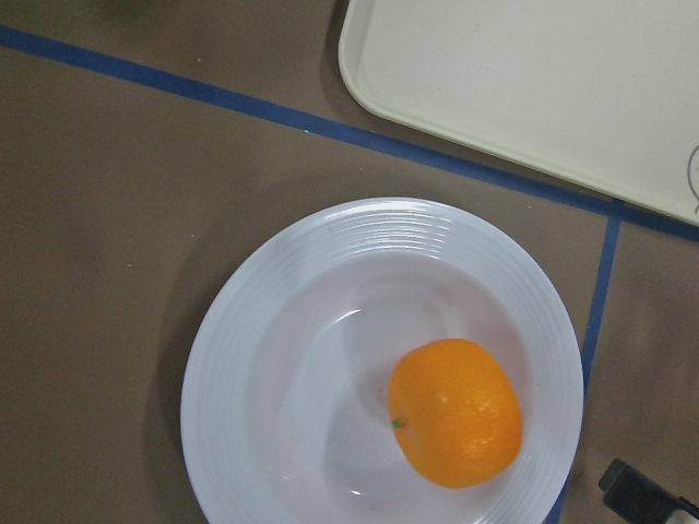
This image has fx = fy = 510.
gripper opening for the orange (cm) = 6.6
line length the plate at pixel column 372, row 278 to the orange at pixel column 454, row 414 (cm) = 8.2
